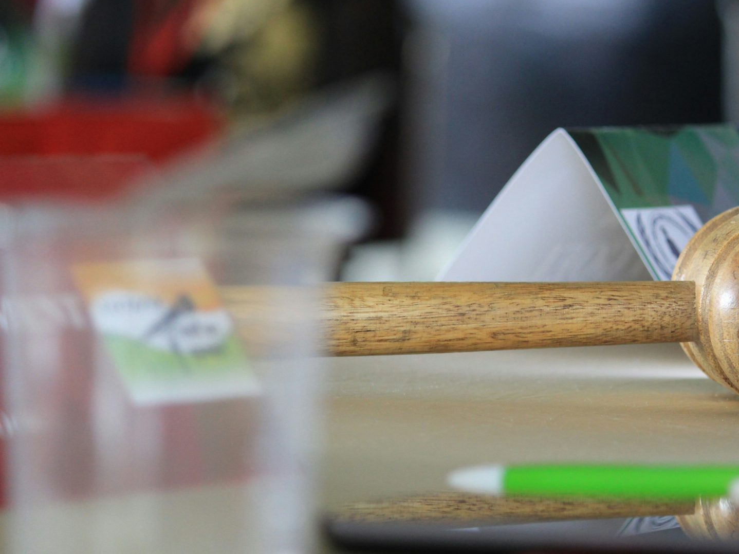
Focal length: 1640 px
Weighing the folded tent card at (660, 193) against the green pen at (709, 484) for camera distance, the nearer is the green pen.
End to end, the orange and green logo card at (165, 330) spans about 5 cm.
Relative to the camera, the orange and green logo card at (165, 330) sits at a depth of 38 cm.
